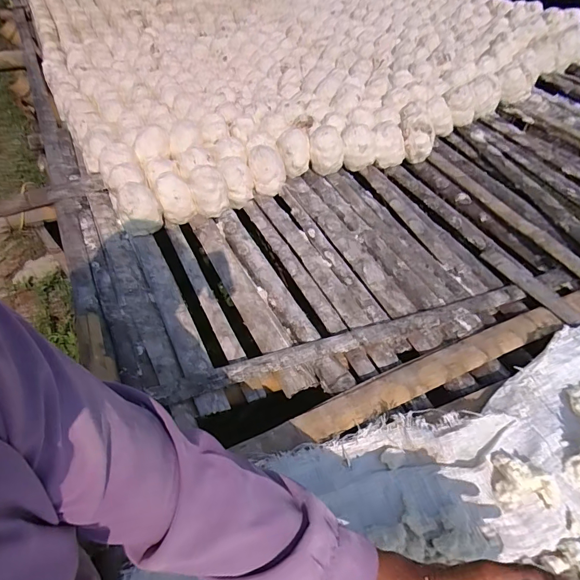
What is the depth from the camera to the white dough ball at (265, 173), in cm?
93.1
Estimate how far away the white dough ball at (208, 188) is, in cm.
87.1
